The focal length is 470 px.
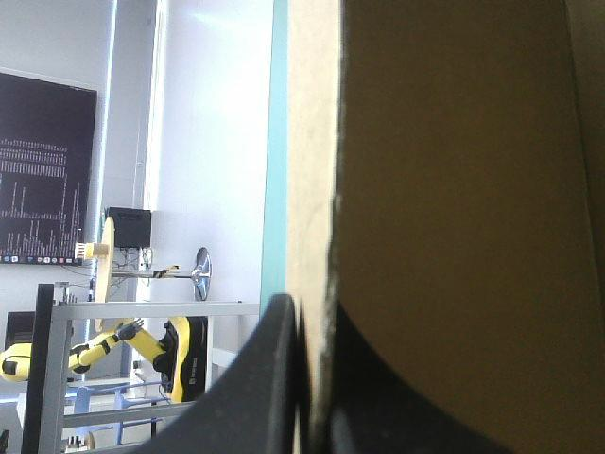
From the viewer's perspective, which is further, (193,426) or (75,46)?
(75,46)

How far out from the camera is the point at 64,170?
3775 millimetres

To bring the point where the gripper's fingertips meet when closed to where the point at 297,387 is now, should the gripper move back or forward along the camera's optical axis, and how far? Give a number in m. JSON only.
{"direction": "back", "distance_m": 0.029}

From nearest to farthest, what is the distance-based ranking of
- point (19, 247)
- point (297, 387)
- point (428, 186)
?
point (297, 387), point (428, 186), point (19, 247)

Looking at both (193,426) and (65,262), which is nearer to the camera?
(193,426)

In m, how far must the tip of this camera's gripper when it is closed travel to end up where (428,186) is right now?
0.07

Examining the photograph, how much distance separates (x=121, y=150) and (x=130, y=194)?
0.38 m

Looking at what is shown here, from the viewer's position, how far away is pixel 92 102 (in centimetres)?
394.0

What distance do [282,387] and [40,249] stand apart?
407.1 centimetres

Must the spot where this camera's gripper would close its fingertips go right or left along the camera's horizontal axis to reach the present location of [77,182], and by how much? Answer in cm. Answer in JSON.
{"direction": "left", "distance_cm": 178.7}

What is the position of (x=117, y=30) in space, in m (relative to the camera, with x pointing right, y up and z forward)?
(-1.566, 1.500, 4.085)

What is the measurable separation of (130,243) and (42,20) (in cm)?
192.4

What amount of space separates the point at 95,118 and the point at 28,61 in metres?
0.63

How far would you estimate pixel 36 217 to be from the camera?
3631 millimetres

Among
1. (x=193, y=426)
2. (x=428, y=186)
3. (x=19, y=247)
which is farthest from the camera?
(x=19, y=247)

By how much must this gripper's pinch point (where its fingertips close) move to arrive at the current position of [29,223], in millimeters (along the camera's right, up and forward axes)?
(-2050, -121, 3479)

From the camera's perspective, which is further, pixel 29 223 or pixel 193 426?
pixel 29 223

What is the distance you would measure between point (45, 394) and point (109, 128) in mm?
3287

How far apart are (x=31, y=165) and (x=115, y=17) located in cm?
146.9

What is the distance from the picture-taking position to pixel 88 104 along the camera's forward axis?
3923 mm

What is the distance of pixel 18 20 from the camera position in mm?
3694

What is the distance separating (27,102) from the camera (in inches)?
145.77

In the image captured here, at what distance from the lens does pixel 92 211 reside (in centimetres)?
384.7

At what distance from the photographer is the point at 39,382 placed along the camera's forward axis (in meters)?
1.06

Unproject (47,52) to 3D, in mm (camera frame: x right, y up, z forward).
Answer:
(-2018, 1219, 3802)

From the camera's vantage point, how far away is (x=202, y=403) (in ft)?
0.23

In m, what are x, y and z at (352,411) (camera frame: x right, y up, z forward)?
(0.008, -0.030, 0.068)
